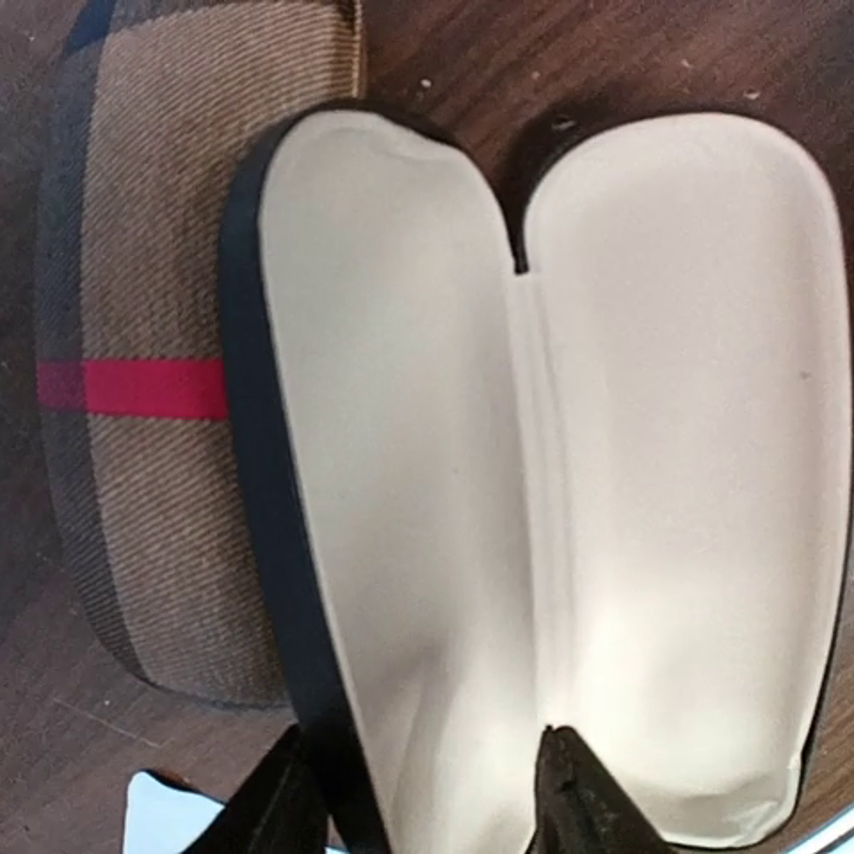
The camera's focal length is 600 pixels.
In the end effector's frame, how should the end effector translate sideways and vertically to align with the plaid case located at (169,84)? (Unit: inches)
The alignment correction needed for the plaid case located at (169,84) in the gripper's frame is 1.7 in to the left and 4.2 in up.
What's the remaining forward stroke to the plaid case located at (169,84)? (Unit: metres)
The gripper's remaining advance to be level with the plaid case located at (169,84) is 0.031 m.
